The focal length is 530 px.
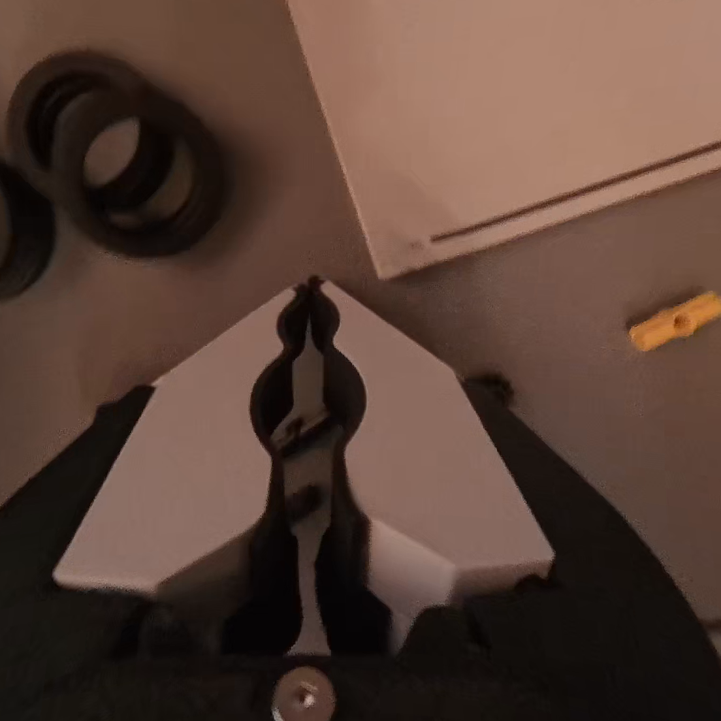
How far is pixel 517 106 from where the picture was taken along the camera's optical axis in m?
0.149

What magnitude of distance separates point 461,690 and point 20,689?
44mm

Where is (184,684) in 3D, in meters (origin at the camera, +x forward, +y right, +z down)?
(0.051, -0.017, 0.031)

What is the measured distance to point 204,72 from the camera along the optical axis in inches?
5.75

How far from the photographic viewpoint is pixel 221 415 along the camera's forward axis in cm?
8.8

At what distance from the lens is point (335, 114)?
0.147 meters

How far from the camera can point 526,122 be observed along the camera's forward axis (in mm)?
150

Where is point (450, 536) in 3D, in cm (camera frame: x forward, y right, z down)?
(7.2, 1.1, 2.3)

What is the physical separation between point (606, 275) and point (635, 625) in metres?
0.120

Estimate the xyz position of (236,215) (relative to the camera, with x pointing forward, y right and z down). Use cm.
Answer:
(15.2, -3.8, -4.4)

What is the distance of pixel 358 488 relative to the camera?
0.253 ft

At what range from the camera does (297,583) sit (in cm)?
16.7

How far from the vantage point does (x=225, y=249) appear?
153mm

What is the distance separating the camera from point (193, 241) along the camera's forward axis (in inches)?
5.59
